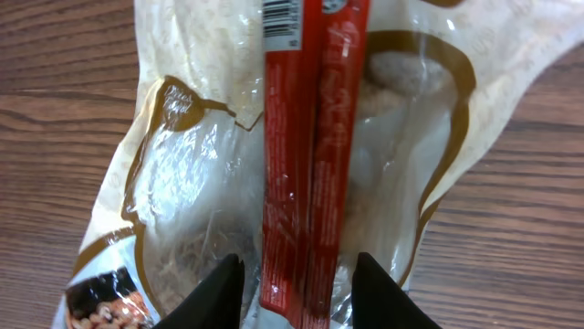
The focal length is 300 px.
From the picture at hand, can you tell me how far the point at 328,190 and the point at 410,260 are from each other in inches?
2.36

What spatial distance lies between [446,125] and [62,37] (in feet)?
0.547

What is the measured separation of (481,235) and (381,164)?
4.9 cm

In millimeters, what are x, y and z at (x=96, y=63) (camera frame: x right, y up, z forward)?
(-88, 46, 131)

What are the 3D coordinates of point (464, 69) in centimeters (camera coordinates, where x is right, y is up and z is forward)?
(6.0, 3.3, 10.3)

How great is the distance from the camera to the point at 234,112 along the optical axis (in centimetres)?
12.0

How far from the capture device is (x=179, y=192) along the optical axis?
0.126 meters

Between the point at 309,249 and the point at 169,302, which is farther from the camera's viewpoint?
the point at 169,302

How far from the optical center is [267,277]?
0.097 meters

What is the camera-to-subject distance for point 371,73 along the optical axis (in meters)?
0.109

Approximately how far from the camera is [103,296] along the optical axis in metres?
0.139

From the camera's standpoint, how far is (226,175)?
4.80 inches

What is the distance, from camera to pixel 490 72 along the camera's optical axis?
0.336 ft

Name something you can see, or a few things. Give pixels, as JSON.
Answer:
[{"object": "clear snack bag", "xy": [214, 169]}]

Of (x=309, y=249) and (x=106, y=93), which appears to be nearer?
(x=309, y=249)

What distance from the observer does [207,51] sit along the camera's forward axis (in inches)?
4.61

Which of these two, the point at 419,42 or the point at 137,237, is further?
the point at 137,237

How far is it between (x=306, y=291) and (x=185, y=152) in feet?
0.240
